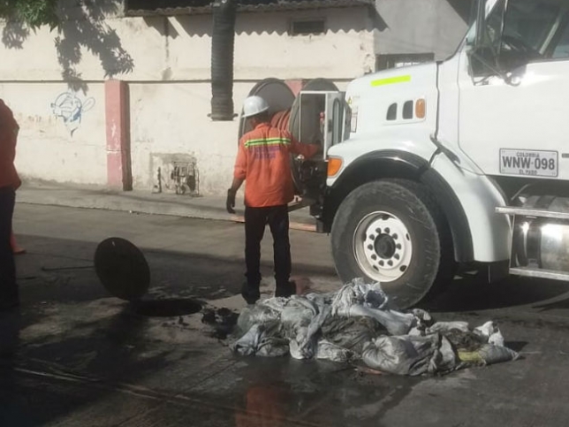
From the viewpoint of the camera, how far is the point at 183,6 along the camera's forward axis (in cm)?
1600

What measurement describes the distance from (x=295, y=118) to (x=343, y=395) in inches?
158

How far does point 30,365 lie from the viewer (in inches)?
234

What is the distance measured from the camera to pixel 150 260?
377 inches

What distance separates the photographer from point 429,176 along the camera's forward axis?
270 inches

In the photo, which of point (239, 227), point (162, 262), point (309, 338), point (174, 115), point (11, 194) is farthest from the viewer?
point (174, 115)

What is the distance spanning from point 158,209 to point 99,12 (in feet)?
12.7

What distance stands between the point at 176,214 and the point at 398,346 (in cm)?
789

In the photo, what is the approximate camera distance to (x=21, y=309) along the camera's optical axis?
7415mm

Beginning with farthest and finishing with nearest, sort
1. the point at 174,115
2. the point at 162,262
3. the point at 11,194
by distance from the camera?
the point at 174,115 > the point at 162,262 > the point at 11,194

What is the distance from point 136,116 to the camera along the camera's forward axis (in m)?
15.0

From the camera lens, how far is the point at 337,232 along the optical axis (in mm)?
7304

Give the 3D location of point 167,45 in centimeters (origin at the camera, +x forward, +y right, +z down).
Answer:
(1453, -186, -267)

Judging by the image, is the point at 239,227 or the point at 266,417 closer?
the point at 266,417

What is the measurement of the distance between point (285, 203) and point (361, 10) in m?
6.13

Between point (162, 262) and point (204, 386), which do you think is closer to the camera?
point (204, 386)

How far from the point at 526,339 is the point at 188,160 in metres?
8.87

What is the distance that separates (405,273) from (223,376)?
1.95 metres

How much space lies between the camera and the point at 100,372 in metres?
5.80

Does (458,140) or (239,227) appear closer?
(458,140)

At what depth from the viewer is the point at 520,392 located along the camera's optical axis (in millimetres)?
5347

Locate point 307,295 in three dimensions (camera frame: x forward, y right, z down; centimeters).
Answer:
(658, 17, 59)

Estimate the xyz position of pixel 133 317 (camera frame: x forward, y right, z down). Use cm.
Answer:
(712, -118, 81)
